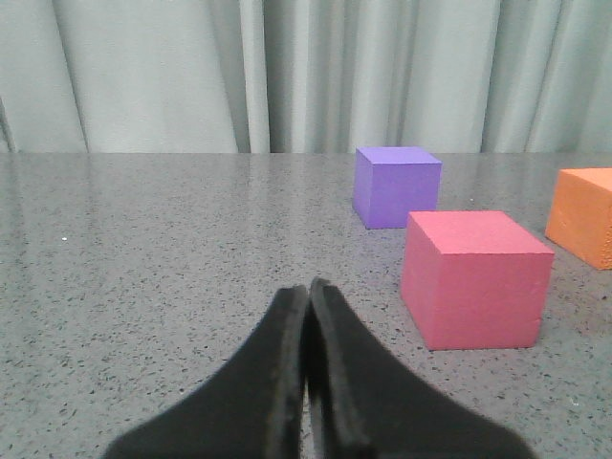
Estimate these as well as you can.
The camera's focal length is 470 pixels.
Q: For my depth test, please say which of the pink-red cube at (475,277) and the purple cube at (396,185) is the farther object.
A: the purple cube
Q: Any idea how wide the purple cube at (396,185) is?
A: approximately 7.9 cm
